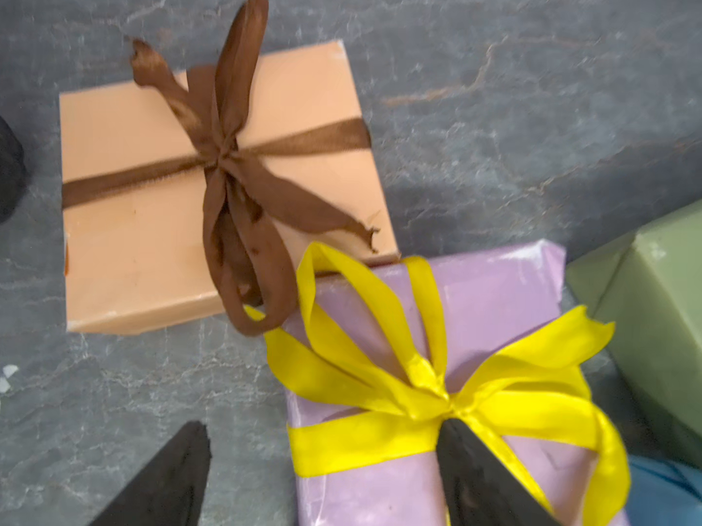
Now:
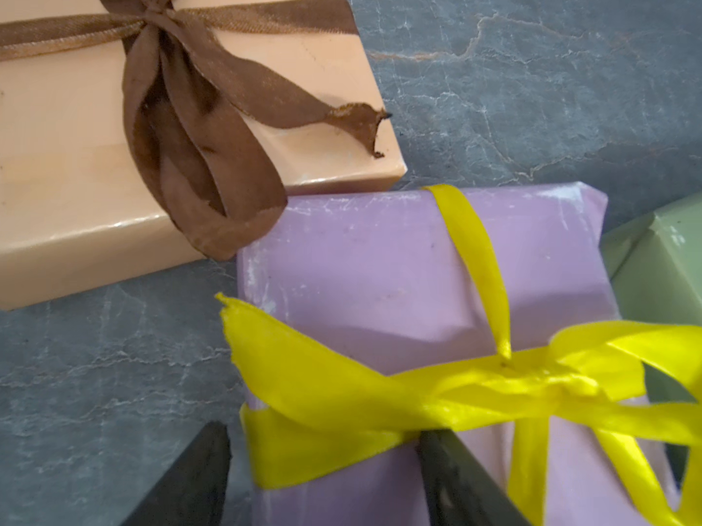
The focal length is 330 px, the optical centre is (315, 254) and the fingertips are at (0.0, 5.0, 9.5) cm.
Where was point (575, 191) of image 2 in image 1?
[535, 250]
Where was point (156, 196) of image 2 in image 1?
[218, 287]
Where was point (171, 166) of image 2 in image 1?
[229, 263]
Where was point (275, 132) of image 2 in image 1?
[301, 233]
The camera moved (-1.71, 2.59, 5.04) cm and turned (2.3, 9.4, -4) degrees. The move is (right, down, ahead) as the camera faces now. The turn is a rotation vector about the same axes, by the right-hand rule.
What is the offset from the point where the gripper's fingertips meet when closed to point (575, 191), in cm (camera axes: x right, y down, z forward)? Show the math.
Same point in image 1: (535, 250)
Lens distortion: small
With the camera's turn undone = (535, 250) rotated by (-2.3, -9.4, 4) degrees = (463, 275)
Shift in x = 463 - 575 = -112 px
Pixels from centre = 463 - 315 = 148 px
Depth = (focal length * move right - pixels from centre * move ahead) / shift = (330 * (-1.71) - 148 * 5.04) / (-112) = (-564.3 - 745.92) / (-112) = -1310.22 / (-112) = 11.7 cm
Right of the camera = (x - centre x) * depth / focal length = (575 - 315) * 11.7 / 330 = 9.2 cm
Down from the camera = (y - centre y) * depth / focal length = (191 - 254) * 11.7 / 330 = -2.2 cm
Offset = (right, down, depth) - fingertips = (9.2, -2.2, 11.7) - (0.0, 5.0, 9.5) = (9.2, -7.2, 2.2) cm
Between the fingers? no
